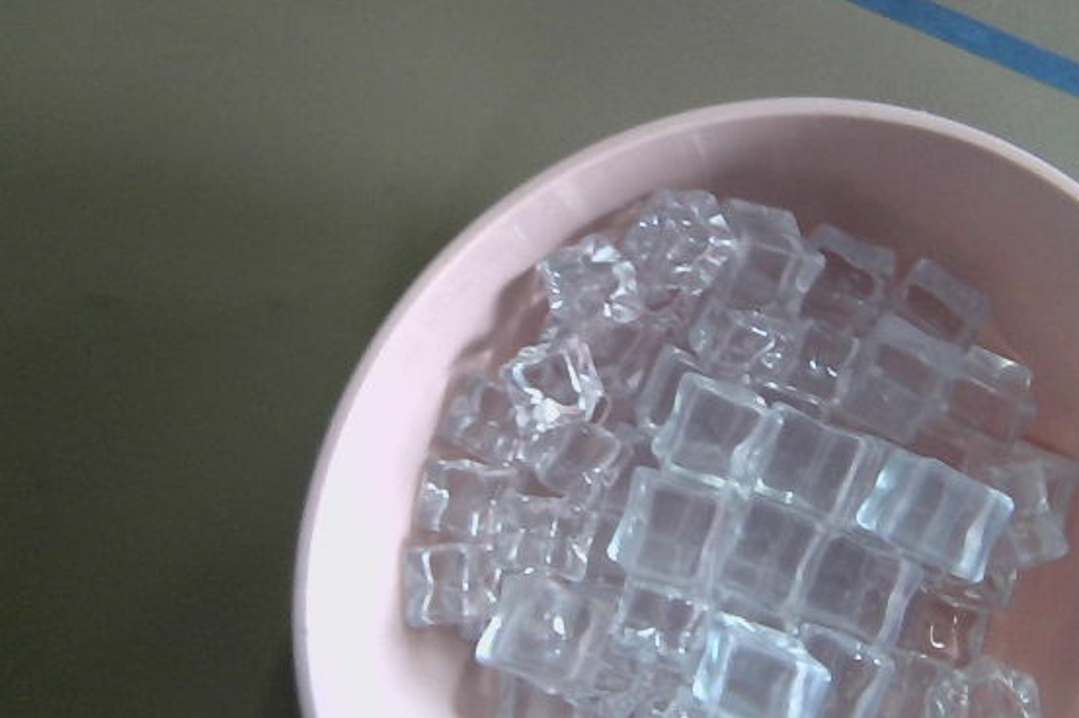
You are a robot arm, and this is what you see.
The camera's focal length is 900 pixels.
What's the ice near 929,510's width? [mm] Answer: 31 mm.
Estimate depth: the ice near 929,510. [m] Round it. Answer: 0.20 m.
